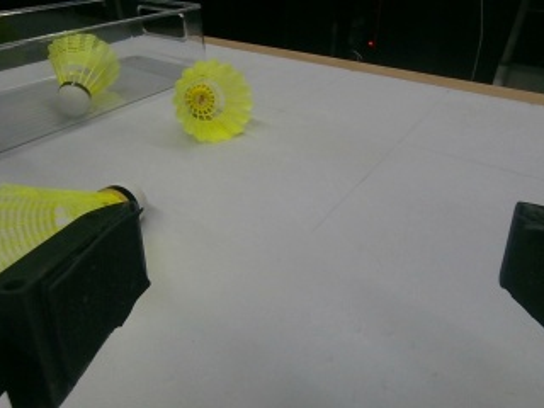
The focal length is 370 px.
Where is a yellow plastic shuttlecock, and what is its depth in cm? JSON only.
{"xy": [213, 96], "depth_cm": 31.2}
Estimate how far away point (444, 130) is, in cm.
32.5
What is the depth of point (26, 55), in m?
0.276
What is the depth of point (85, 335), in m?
0.065
